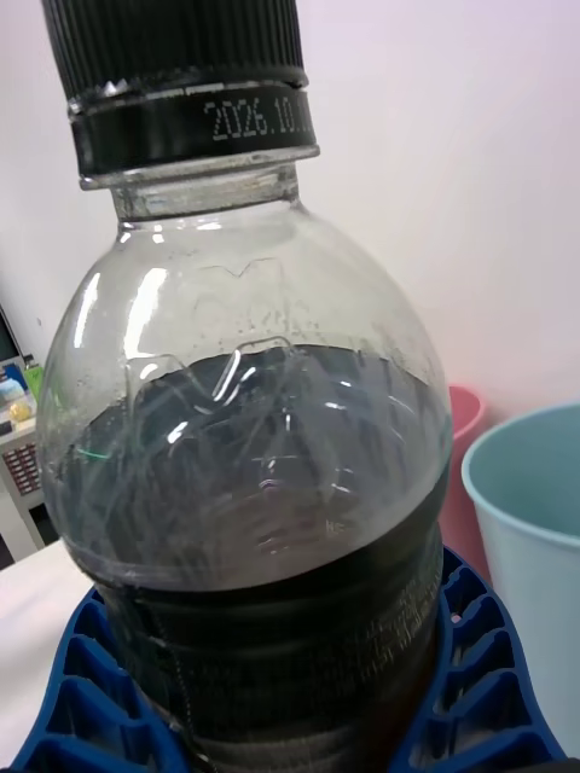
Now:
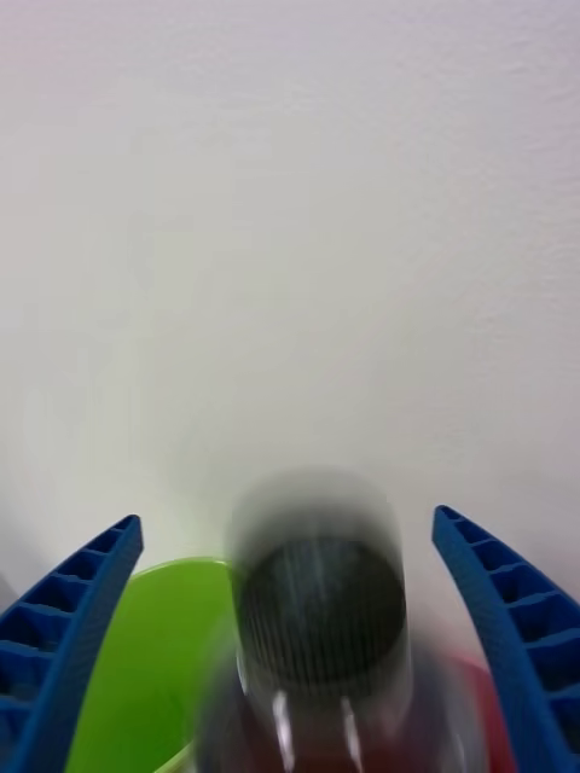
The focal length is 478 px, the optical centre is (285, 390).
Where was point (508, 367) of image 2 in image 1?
[463, 229]
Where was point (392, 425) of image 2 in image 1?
[418, 265]
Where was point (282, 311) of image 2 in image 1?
[374, 213]
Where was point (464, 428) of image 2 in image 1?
[447, 260]
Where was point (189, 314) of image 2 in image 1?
[329, 219]
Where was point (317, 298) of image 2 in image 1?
[390, 205]
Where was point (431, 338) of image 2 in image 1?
[435, 219]
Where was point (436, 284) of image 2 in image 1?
[437, 194]
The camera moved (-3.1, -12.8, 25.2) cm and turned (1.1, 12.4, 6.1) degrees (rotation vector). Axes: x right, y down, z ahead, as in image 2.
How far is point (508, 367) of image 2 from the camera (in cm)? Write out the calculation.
In image 1: (463, 229)
Lens distortion: small
Without the rotation = (463, 229) rotated by (-1.1, -12.4, -6.1) degrees = (336, 235)
Disparity in x = 336 − 508 = -172 px
Pixels from centre = 336 − 285 = 51 px
Depth = (focal length × move right − pixels from centre × move ahead) ÷ disparity = (478 × (-3.1) − 51 × 25.2) ÷ (-172) = (-1481.8 − 1285.2) ÷ (-172) = -2767 ÷ (-172) = 16.1 cm
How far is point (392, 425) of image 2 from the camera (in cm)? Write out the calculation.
In image 1: (418, 265)
Lens distortion: small
Without the rotation = (418, 265) rotated by (-1.1, -12.4, -6.1) degrees = (298, 271)
Disparity in y = 271 − 425 = -154 px
Pixels from centre = 271 − 390 = -119 px
Depth = (focal length × move down − pixels from centre × move ahead) ÷ disparity = (478 × (-12.8) − (-119) × 25.2) ÷ (-154) = (-6118.4 − (-2998.8)) ÷ (-154) = -3119.6 ÷ (-154) = 20.3 cm
